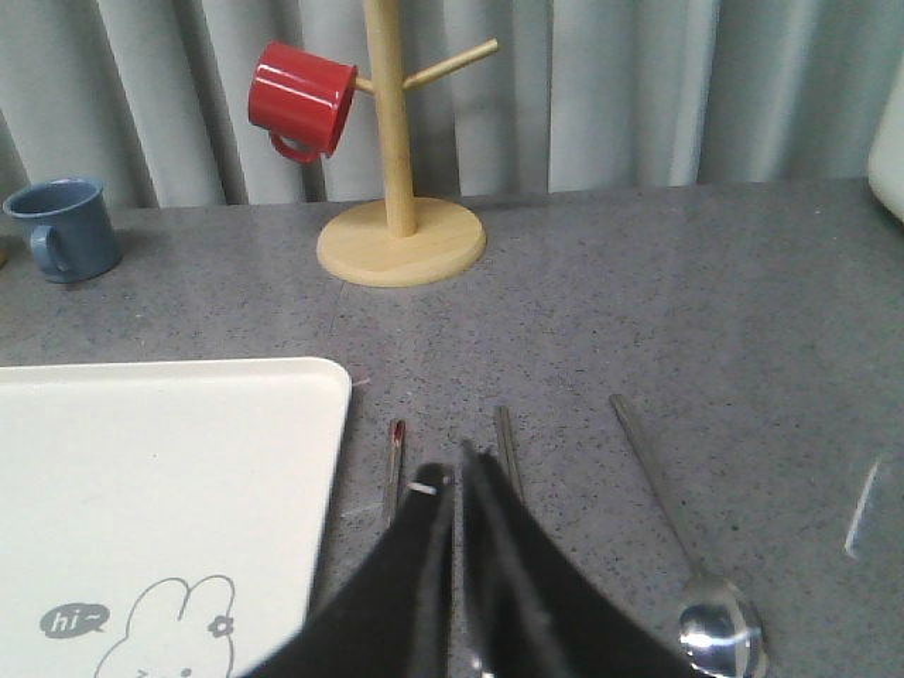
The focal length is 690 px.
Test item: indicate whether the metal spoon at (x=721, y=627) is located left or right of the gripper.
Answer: Right
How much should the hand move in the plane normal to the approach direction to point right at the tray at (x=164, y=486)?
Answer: Left by 165 millimeters, then down by 154 millimeters
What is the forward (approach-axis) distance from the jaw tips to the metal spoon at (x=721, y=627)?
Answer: 146 millimeters
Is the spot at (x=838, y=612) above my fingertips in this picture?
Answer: No
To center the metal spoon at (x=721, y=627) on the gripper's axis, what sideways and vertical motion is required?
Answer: Right by 117 millimeters, then down by 164 millimeters
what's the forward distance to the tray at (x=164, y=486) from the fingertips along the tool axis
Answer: 239 millimeters
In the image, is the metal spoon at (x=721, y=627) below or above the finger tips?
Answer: Below
